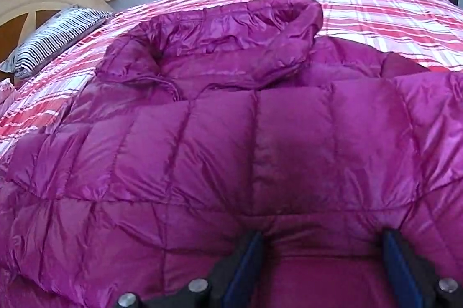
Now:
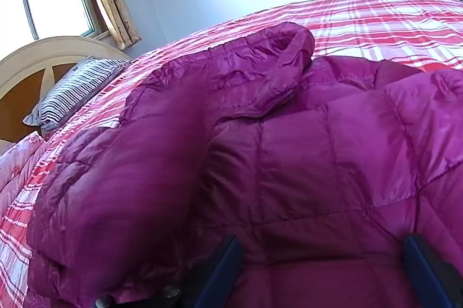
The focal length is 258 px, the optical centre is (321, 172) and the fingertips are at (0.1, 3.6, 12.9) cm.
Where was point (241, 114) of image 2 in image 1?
[234, 84]
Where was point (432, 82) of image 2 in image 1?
[446, 84]
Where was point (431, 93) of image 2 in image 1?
[446, 97]
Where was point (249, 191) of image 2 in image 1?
[240, 174]
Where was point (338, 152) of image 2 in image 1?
[340, 141]
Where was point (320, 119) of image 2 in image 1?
[324, 100]
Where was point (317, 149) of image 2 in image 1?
[319, 134]
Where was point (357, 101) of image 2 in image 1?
[367, 87]
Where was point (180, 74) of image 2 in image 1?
[168, 30]
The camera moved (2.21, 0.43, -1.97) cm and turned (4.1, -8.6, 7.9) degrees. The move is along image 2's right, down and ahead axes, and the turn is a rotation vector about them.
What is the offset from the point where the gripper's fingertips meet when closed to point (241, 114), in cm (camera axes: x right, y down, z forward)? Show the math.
Match in image 1: (234, 84)
Lens distortion: too large to triangulate
Estimated depth ~ 19.3 cm
Right of the camera ~ -6.3 cm
Down from the camera ~ -4.5 cm
From the fingertips = (right, down, depth) - fingertips = (-6.3, -4.5, 19.3) - (0.1, 3.6, 12.9) = (-6.4, -8.1, 6.4) cm
Is that point where the fingertips would close? no
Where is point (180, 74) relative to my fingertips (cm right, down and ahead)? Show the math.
Match in image 1: (168, 30)
Lens distortion: too large to triangulate
Estimated depth ~ 25.9 cm
Right of the camera ~ -16.9 cm
Down from the camera ~ -11.8 cm
From the fingertips = (right, down, depth) - fingertips = (-16.9, -11.8, 25.9) - (0.1, 3.6, 12.9) = (-17.0, -15.4, 13.0) cm
Is that point where the fingertips would close? no
